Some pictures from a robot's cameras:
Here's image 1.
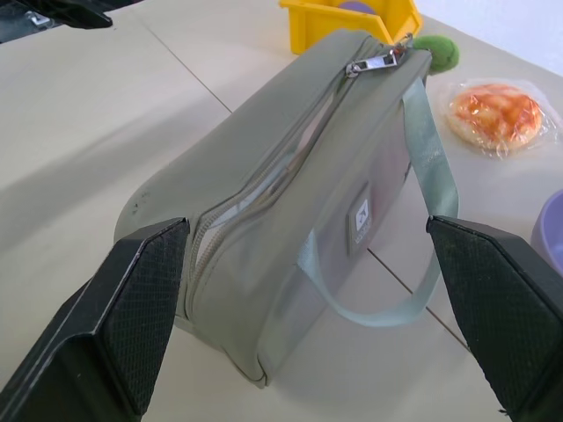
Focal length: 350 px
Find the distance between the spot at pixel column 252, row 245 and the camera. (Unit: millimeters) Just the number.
166
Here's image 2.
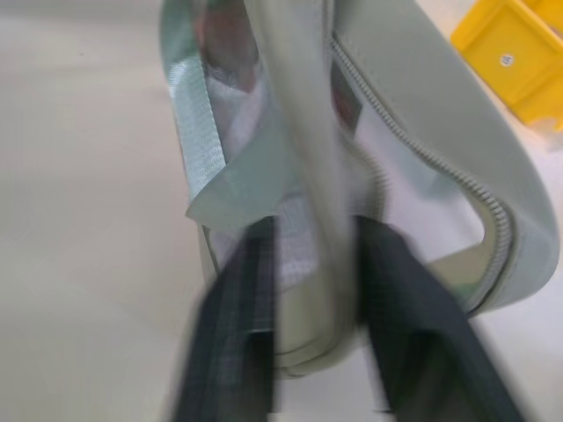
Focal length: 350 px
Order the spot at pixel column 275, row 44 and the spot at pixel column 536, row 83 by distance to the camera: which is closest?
spot at pixel column 275, row 44
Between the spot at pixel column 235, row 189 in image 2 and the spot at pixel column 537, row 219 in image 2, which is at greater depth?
spot at pixel column 235, row 189 in image 2
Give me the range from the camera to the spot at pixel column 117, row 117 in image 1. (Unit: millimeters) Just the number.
457
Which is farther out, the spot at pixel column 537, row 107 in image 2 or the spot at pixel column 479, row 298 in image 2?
spot at pixel column 537, row 107 in image 2
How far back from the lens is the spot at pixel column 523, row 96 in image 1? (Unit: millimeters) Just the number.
400
